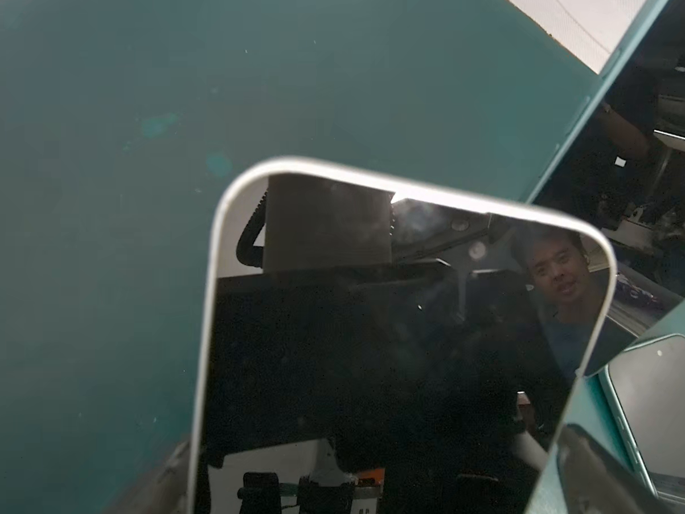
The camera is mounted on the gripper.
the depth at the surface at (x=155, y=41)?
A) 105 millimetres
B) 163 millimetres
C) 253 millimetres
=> C) 253 millimetres
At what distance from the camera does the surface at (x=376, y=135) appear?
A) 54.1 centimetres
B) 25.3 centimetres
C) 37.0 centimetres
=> B) 25.3 centimetres
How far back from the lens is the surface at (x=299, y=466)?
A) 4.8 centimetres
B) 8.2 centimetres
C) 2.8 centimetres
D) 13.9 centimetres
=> B) 8.2 centimetres
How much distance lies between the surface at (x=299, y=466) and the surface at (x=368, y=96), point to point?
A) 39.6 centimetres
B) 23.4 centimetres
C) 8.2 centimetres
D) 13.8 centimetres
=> B) 23.4 centimetres
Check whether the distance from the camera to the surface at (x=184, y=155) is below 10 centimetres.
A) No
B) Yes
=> A) No
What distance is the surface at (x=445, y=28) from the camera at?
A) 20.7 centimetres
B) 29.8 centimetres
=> B) 29.8 centimetres
